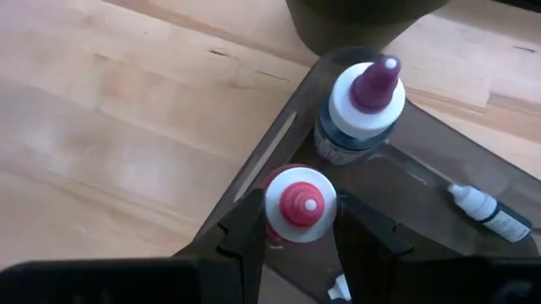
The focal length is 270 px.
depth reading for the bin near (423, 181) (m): 0.192
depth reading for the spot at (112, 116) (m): 0.215
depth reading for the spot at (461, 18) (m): 0.205
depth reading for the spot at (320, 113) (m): 0.123
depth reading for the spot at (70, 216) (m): 0.207
